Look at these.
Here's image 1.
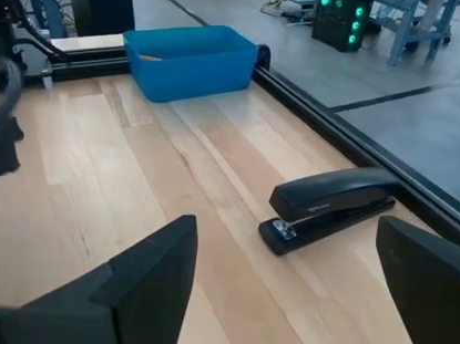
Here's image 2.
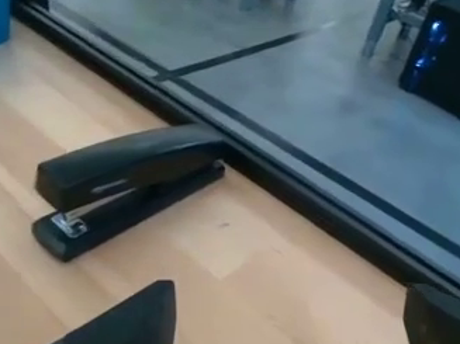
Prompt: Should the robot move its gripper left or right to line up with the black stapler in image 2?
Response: left

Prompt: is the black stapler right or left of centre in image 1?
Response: right

